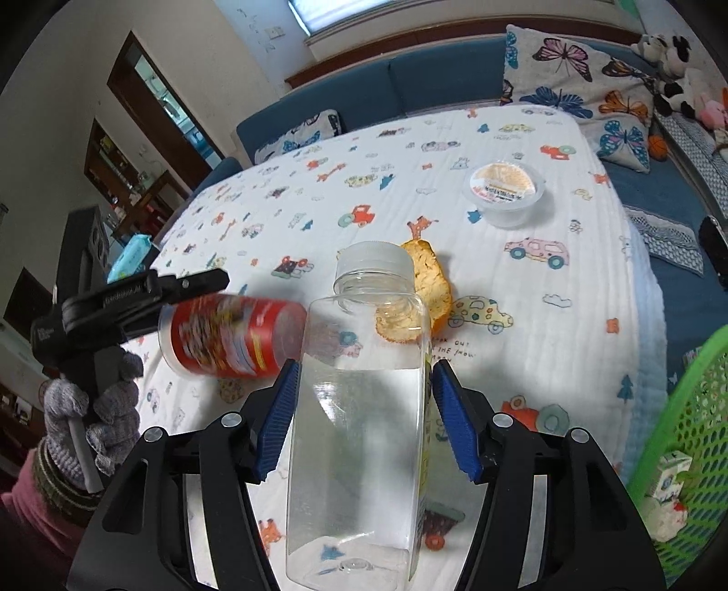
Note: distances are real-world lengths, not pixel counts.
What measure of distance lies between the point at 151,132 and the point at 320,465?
3056 millimetres

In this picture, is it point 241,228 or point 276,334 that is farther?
point 241,228

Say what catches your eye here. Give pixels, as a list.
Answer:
- clear bottle (360, 409)

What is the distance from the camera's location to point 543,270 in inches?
6.80

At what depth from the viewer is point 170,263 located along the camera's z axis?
0.51 m

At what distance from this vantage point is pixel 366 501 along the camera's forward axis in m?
0.08

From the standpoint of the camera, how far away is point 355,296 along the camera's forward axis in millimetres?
123

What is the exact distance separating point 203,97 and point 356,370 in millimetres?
2139

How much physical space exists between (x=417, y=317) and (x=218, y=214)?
0.56 meters

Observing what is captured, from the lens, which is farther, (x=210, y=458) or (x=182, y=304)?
(x=182, y=304)

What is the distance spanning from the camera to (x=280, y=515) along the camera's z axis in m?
0.14

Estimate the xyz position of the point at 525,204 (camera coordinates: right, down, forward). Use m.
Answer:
(0.122, -0.068, 0.184)

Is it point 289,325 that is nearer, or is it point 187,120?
point 289,325

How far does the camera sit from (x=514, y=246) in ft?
0.64

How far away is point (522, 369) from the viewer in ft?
0.47

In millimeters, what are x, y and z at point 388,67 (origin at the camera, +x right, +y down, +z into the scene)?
(89, -927, 875)

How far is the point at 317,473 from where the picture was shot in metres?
0.09

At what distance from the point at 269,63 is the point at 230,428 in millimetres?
1844
